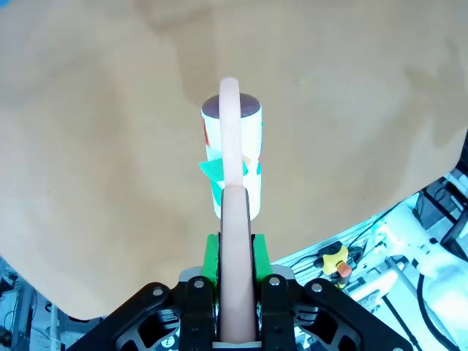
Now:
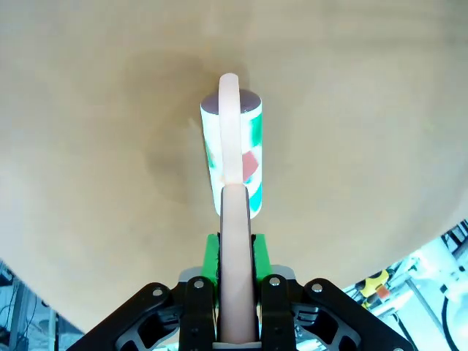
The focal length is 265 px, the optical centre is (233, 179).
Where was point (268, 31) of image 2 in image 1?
[95, 40]
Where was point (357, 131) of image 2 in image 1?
[198, 95]
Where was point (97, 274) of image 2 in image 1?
[36, 232]
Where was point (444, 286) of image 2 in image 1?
[414, 260]
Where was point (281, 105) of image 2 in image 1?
[118, 86]
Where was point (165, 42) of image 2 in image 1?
[38, 63]
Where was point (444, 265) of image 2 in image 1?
[413, 238]
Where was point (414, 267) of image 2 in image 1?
[382, 243]
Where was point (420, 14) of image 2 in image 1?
out of view
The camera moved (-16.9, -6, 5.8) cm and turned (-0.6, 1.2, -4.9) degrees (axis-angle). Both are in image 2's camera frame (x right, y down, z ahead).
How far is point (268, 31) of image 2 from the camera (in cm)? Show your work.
Match in image 1: (95, 40)
Lens distortion: too large to triangulate
Depth by eye ~ 17.3 cm
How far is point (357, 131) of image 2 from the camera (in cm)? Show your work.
Match in image 1: (198, 95)
Lens distortion: too large to triangulate
Depth by eye ~ 25.2 cm
